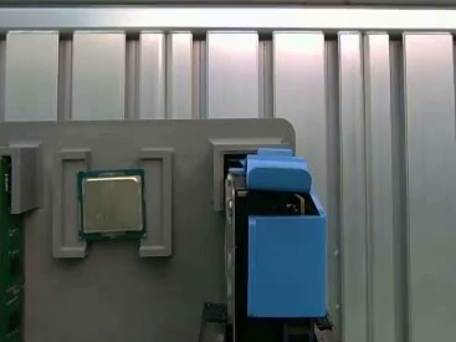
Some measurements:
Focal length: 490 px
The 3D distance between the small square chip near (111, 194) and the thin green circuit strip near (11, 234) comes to 2.2 inches.
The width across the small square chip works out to 1.3 inches.
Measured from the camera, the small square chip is 10.4 inches away.
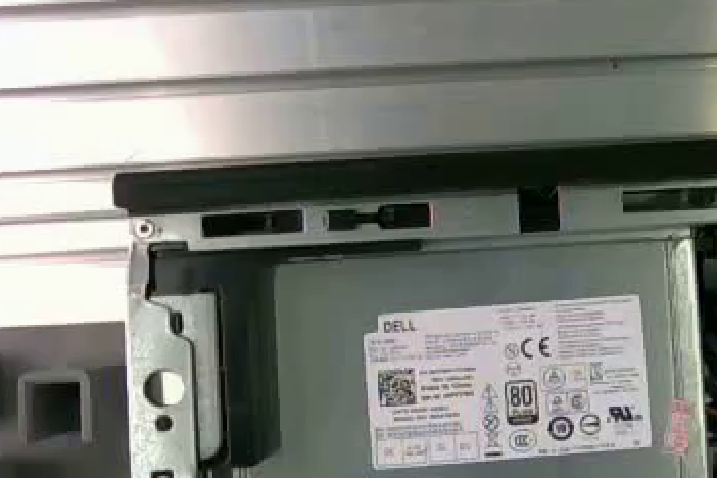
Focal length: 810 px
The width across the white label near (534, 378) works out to 1.6 inches.
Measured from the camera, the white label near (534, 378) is 8.8 inches away.
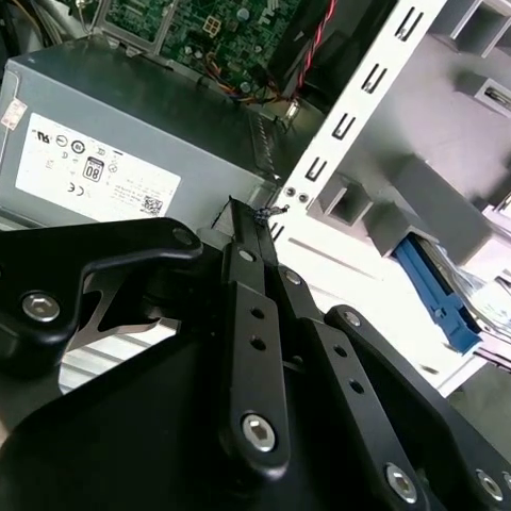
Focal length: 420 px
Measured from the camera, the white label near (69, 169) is 8.4 inches away.
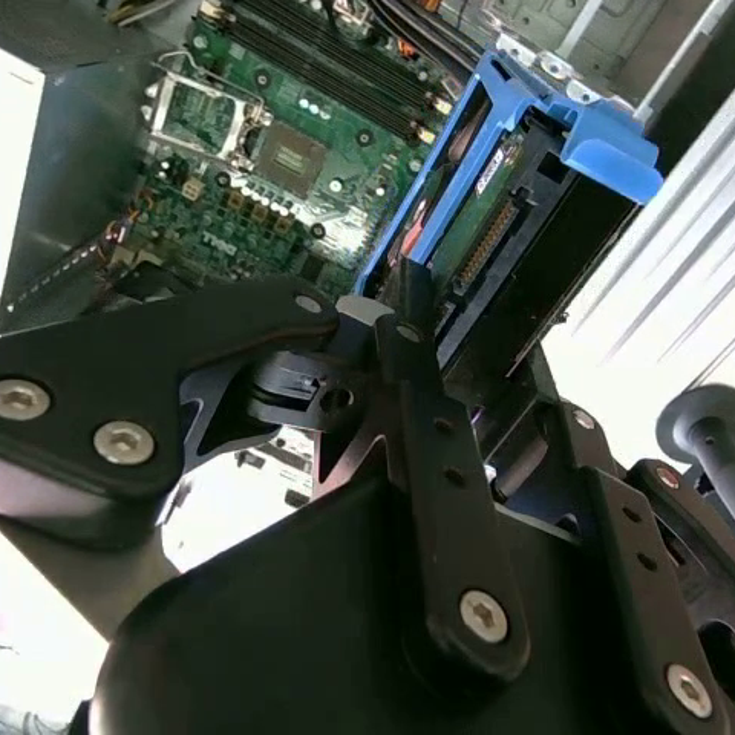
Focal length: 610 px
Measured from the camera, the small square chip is 16.3 inches away.
